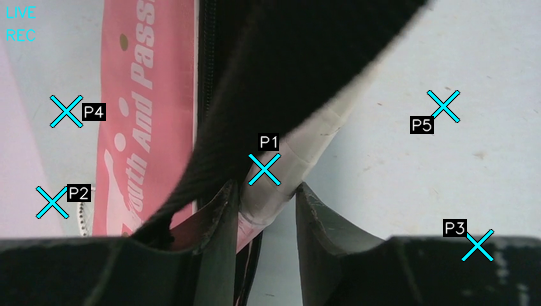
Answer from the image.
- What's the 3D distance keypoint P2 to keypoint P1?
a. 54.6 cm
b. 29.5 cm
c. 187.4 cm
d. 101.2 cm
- a
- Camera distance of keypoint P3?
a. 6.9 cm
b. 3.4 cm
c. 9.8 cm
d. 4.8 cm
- b
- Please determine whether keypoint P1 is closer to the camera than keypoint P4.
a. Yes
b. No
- a
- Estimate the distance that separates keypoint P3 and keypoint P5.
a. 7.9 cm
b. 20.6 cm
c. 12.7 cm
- c
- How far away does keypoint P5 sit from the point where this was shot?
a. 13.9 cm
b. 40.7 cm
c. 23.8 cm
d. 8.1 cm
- a
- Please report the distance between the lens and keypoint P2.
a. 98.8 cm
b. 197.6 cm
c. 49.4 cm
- c
